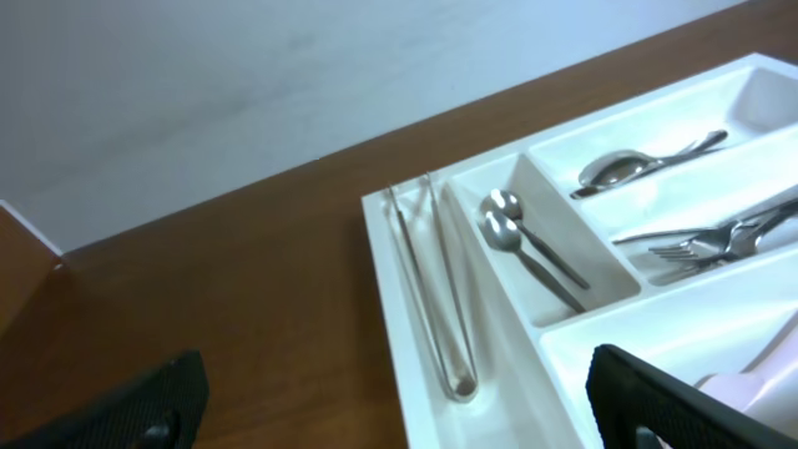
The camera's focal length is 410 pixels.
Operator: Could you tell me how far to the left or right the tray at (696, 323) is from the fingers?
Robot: right by 20.4 cm
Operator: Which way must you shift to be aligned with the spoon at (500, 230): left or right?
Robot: right
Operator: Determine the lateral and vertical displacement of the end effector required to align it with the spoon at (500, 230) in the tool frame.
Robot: right by 9.6 cm, then down by 10.3 cm
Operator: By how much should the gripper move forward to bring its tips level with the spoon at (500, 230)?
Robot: 27.6 cm
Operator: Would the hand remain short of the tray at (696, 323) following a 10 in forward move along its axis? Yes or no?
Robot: no
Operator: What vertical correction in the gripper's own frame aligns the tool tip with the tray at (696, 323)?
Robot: down by 11.0 cm
